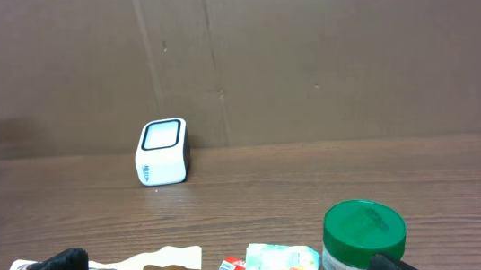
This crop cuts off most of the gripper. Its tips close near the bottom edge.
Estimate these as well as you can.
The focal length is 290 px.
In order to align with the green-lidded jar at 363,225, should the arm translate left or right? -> Right
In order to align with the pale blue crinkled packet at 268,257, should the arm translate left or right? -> Right
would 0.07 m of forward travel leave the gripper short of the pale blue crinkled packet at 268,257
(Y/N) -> Y
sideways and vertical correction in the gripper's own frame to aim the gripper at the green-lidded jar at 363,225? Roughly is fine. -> Right 11 cm; down 8 cm
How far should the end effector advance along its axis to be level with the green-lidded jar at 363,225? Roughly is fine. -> 13 cm
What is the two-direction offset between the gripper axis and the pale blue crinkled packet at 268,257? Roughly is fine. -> Right 4 cm; down 15 cm
